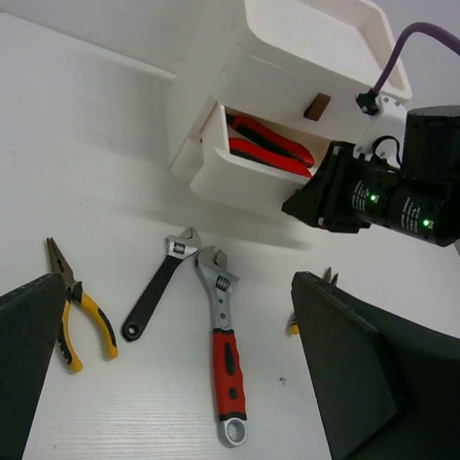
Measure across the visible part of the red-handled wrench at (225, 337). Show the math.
Physical size ≈ 25.0 cm
Edges: (212, 246), (242, 443)
Size in pixels = √((242 − 212)² + (443 − 246)²) = 199 px
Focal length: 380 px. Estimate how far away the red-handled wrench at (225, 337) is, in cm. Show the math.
Distance from the camera = focal length × physical size / size in pixels = 380 × 25.0 / 199 = 47.7 cm
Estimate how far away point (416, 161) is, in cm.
32.4
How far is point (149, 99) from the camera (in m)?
0.673
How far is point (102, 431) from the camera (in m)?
0.377
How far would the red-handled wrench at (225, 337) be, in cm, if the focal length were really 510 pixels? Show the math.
Distance from the camera = focal length × physical size / size in pixels = 510 × 25.0 / 199 = 64.1 cm
